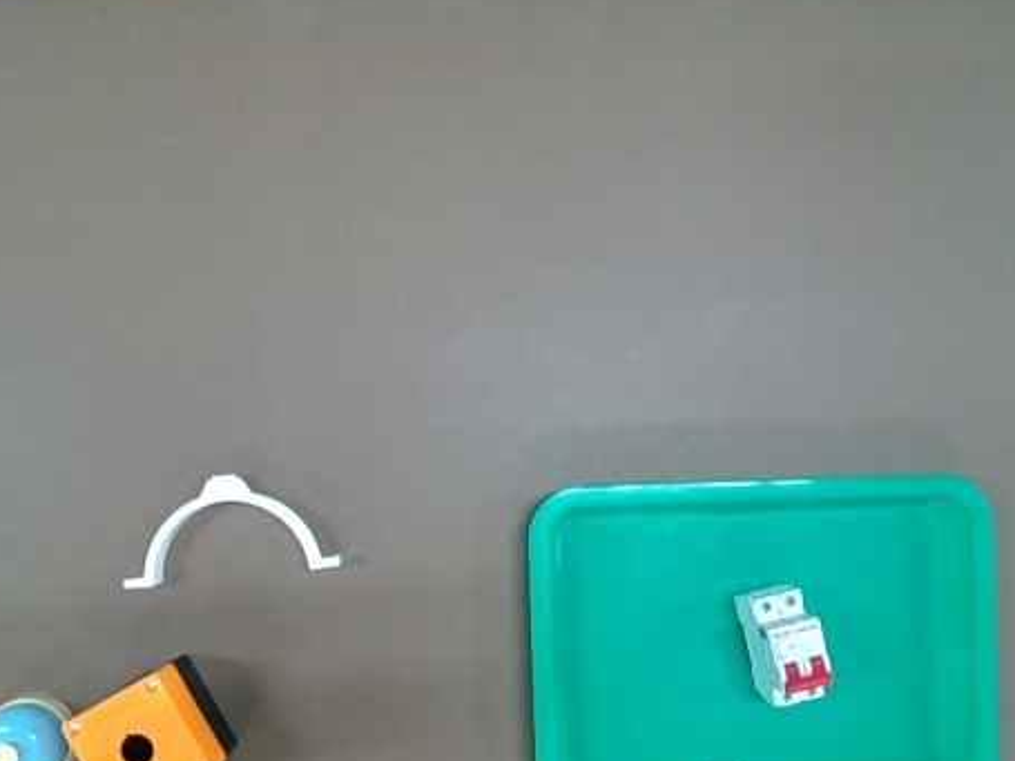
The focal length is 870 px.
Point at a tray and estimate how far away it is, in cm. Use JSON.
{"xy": [645, 699], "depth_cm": 63.3}
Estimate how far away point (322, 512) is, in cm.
62.5
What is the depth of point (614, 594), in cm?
63.1
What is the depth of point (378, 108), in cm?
62.3
